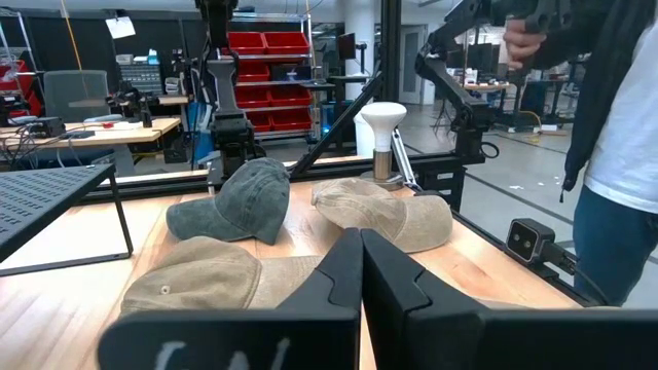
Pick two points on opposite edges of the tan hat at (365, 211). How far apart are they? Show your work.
Physical size ≈ 21.6 cm
Endpoints: (311, 200), (451, 230)
Size in pixels = √((451 − 311)² + (230 − 200)²) = 143 px
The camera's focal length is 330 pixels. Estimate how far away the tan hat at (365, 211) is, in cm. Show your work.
Depth = focal length × physical size ÷ size in pixels = 330 × 21.6 ÷ 143 = 49.8 cm
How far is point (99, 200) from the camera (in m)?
0.678
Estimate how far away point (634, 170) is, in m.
0.677
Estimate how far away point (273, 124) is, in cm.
430.3
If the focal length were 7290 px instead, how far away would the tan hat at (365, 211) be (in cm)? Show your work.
Depth = focal length × physical size ÷ size in pixels = 7290 × 21.6 ÷ 143 = 1101.1 cm
